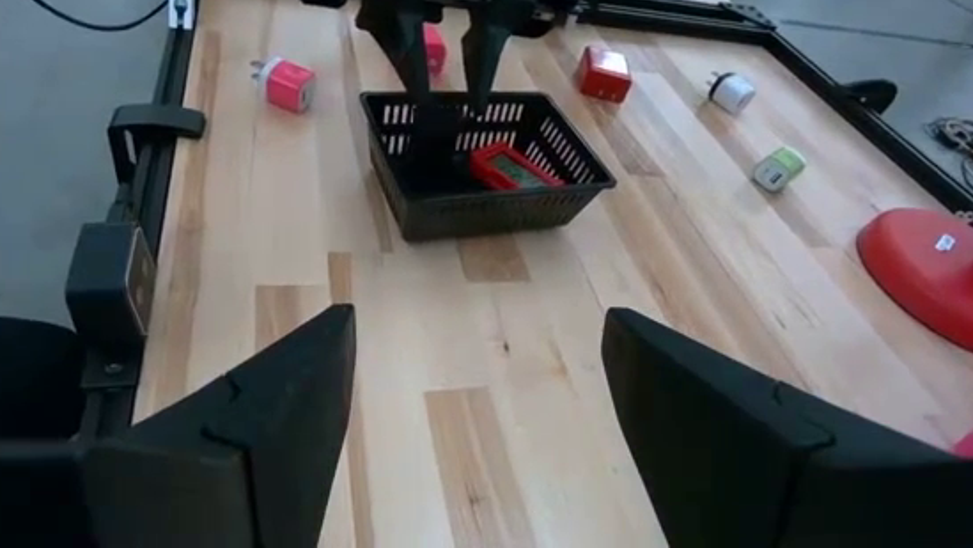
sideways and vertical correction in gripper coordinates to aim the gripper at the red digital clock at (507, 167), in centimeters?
right 4.8, down 4.8
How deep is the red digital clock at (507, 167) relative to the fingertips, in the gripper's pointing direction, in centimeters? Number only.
31.4
